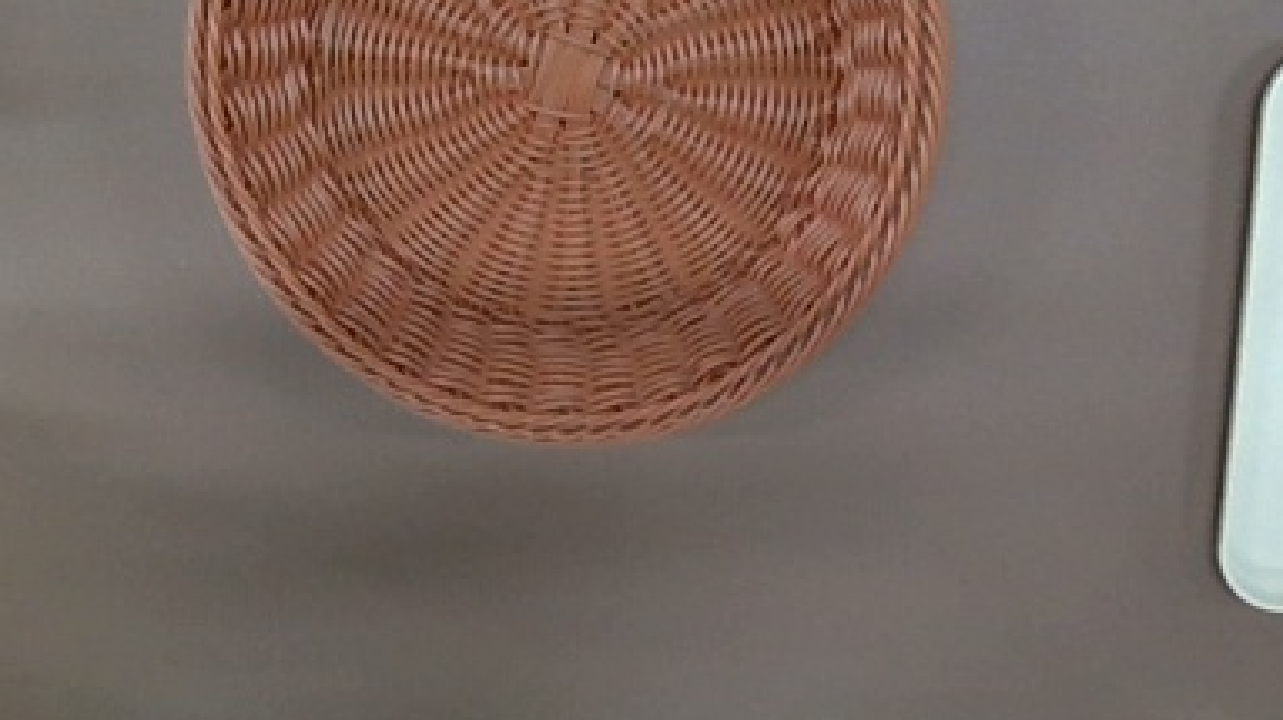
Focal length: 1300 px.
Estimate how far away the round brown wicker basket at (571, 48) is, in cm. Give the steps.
True size: about 28.6 cm
Edge pixels: (189, 53), (942, 53)
Size in the image = 942 - 189 = 753 px
Distance = focal length * true size / size in the image = 1300 * 28.6 / 753 = 49.4 cm
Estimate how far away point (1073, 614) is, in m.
0.619
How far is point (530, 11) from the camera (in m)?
0.534
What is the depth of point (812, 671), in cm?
63.0
